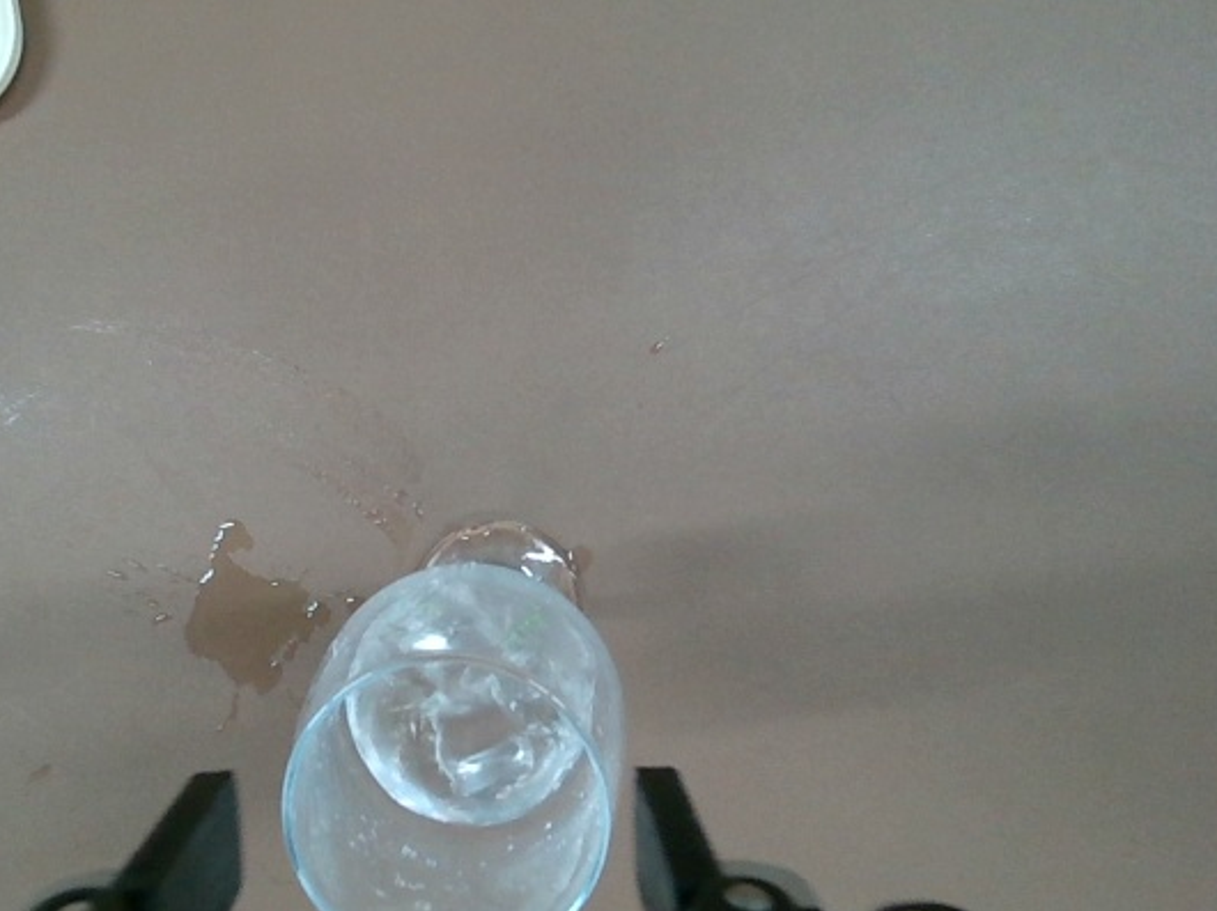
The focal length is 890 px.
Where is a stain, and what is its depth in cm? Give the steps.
Pixel: (251, 623)
Opposite edges: (203, 577), (295, 652)
Apparent size = √((295 − 203)² + (652 − 577)²) = 119 px
Real size ≈ 5.0 cm
Distance = focal length × real size ÷ apparent size = 890 × 5.0 ÷ 119 = 37.4 cm
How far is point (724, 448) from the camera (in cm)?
35.6
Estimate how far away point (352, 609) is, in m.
0.369
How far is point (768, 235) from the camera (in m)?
0.350
